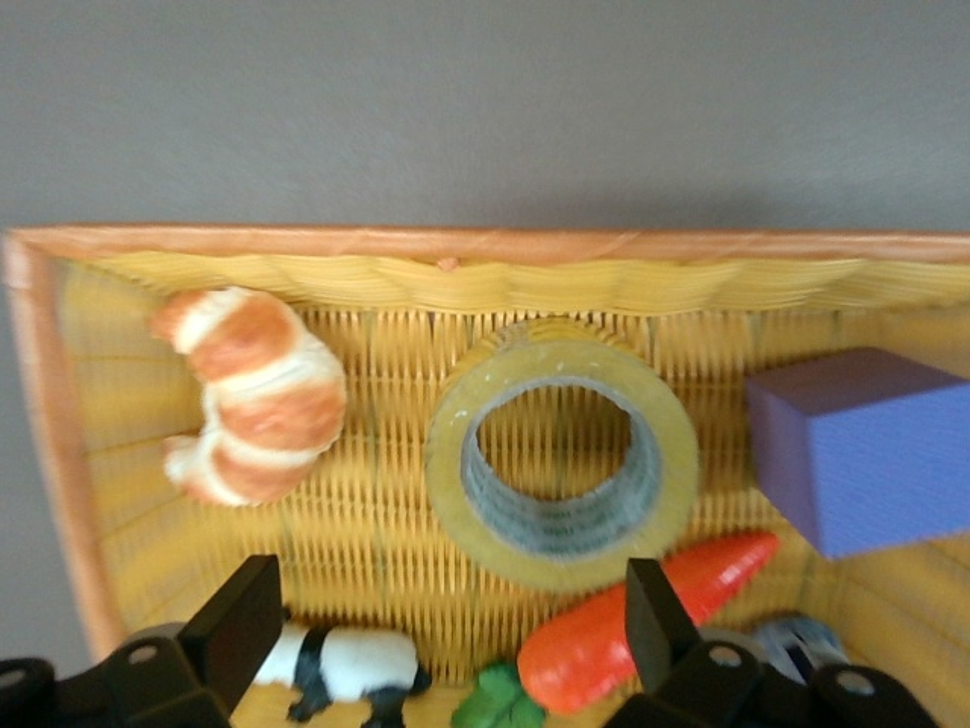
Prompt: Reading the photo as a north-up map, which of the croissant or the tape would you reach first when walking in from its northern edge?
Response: the croissant

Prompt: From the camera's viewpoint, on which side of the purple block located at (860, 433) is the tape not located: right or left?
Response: right

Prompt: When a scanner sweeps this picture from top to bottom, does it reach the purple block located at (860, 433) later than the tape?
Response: no

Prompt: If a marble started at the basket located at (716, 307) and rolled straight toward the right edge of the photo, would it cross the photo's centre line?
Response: no

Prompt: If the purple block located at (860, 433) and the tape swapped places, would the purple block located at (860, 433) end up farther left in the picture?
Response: yes

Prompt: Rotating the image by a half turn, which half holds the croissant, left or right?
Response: right

